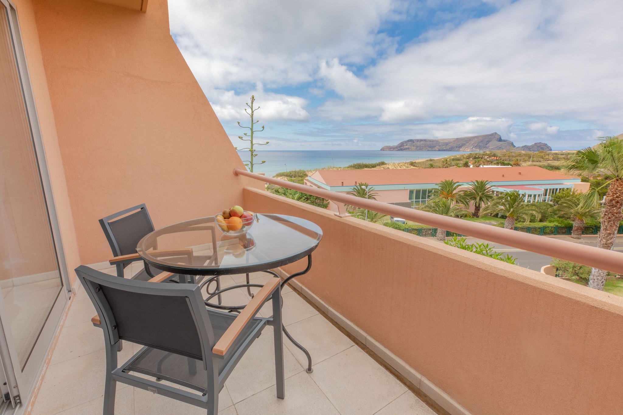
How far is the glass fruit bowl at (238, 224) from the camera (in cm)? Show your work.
Edge pixels: (215, 222), (255, 217)
Actual size ≈ 23.6 cm
Size in pixels = √((255 − 215)² + (222 − 217)²) = 40 px
Focal length ≈ 270 px
Depth = focal length × actual size / size in pixels = 270 × 23.6 / 40 = 159.3 cm
